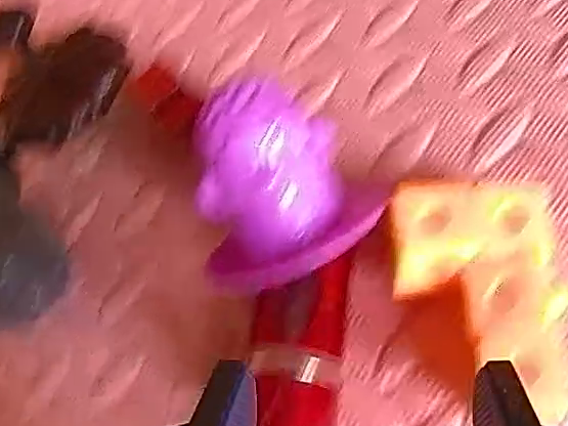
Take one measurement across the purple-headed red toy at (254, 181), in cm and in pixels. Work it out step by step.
Physical size ≈ 5.1 cm
Edge pixels: (200, 115), (323, 264)
Apparent size = √((323 − 200)² + (264 − 115)²) = 193 px
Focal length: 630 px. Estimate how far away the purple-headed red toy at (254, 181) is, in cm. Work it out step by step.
Distance from the camera = focal length × physical size ÷ apparent size = 630 × 5.1 ÷ 193 = 16.6 cm
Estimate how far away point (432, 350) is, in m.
0.169
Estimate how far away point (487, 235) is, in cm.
15.6
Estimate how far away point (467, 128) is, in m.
0.204
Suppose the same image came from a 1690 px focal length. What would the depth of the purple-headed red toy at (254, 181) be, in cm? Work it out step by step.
Distance from the camera = focal length × physical size ÷ apparent size = 1690 × 5.1 ÷ 193 = 44.7 cm
